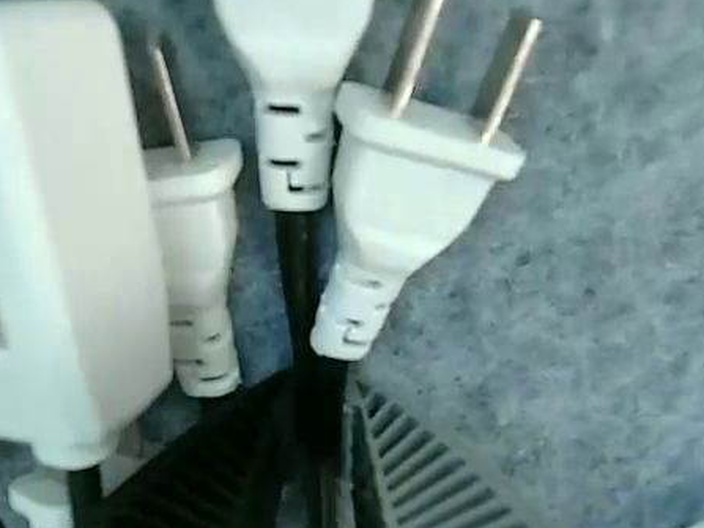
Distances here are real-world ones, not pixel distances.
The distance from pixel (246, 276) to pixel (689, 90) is 7 cm.
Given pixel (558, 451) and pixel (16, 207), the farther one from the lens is pixel (558, 451).
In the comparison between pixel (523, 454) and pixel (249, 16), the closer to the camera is pixel (249, 16).
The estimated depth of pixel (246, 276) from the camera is 12 cm.
